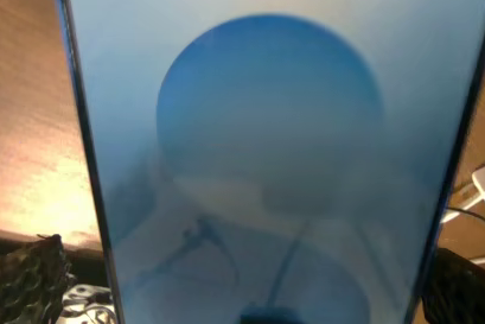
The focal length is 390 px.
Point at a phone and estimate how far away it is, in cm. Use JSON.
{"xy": [279, 36], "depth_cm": 6.6}
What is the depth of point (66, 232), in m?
0.363
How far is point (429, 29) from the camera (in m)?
0.065
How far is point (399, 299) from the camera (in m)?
0.094
